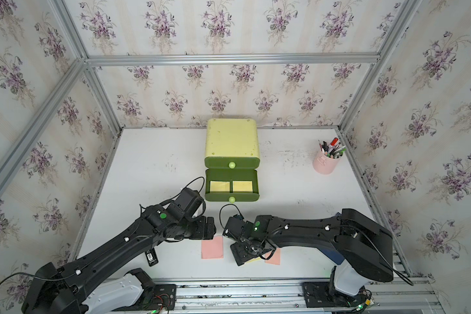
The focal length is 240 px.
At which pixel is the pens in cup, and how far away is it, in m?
(334, 149), 1.015 m
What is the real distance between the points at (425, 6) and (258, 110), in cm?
70.4
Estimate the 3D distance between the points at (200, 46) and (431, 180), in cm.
95.8
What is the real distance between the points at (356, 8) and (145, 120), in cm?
102.1
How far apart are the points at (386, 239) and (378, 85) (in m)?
0.79
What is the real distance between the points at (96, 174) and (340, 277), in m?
1.02
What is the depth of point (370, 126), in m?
1.07
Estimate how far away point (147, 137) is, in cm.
124.1
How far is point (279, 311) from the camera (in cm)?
72.8
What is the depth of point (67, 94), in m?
0.82
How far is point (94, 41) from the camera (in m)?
0.92
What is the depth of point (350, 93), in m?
1.12
